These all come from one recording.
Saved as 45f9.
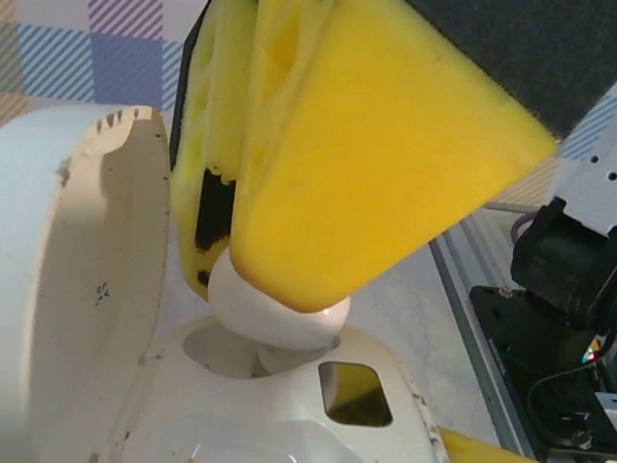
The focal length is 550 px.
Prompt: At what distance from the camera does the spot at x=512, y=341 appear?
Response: Around 485mm.

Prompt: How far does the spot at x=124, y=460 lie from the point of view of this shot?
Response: Around 59mm.

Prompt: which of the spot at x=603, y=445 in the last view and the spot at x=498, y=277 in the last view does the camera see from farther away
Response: The spot at x=498, y=277 in the last view.

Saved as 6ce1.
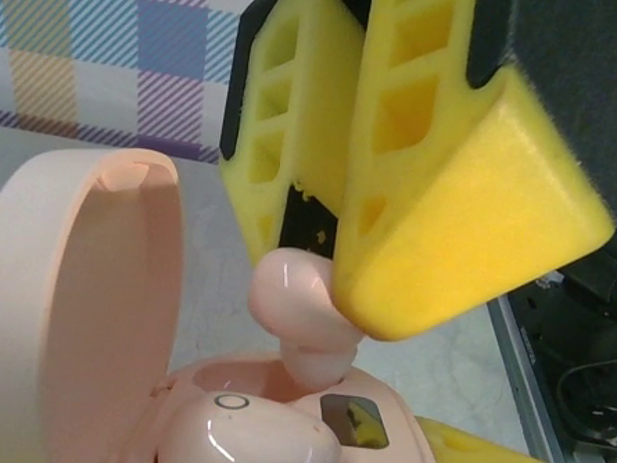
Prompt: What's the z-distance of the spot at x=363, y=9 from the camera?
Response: Around 108mm.

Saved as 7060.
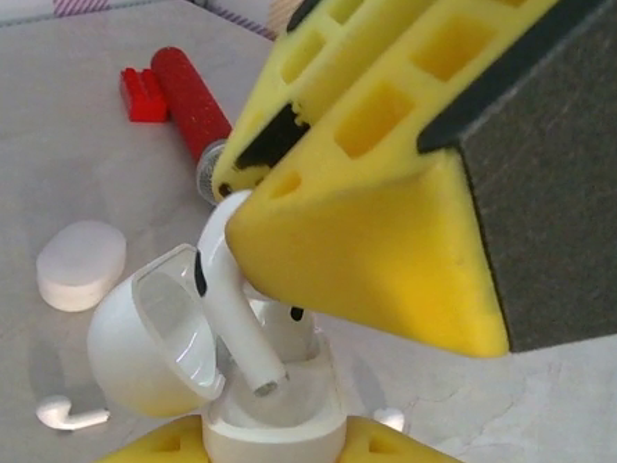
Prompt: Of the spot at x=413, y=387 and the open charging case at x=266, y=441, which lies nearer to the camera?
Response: The open charging case at x=266, y=441.

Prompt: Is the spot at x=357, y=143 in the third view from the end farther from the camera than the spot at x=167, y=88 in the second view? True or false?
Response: False.

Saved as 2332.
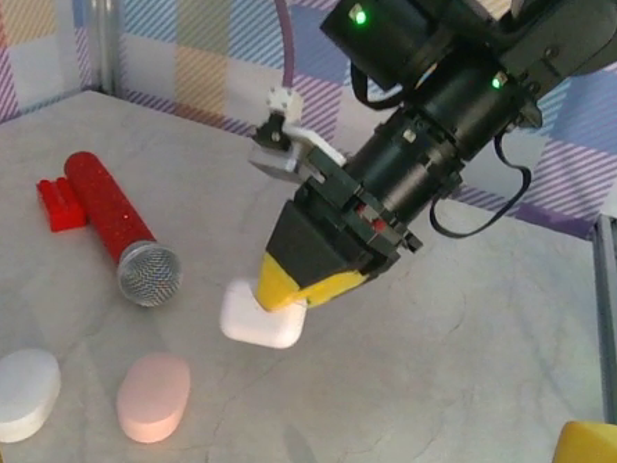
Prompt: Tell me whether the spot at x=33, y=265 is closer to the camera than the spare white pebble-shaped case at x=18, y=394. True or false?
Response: False.

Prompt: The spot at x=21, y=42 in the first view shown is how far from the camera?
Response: Around 647mm.

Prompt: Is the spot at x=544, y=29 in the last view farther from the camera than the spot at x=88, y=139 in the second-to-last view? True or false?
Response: False.

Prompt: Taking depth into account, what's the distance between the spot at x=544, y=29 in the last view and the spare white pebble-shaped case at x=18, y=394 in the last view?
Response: Around 351mm.

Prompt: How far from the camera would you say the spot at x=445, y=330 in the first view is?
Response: Around 519mm.

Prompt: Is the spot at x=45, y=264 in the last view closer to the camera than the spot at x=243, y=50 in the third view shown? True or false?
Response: True.

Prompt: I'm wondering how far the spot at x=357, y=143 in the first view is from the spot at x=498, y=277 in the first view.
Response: Around 587mm.

